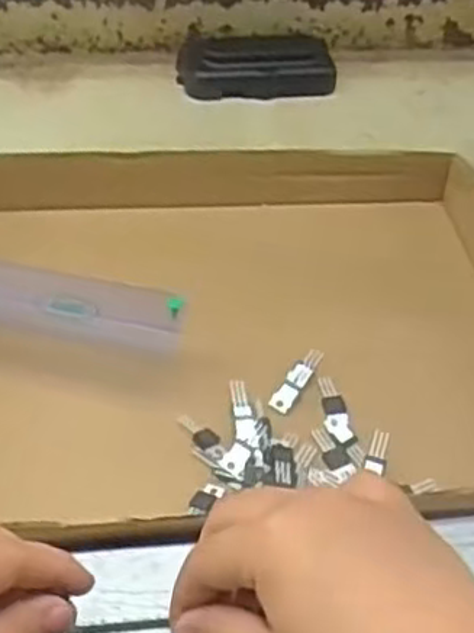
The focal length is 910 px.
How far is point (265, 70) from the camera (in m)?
0.607
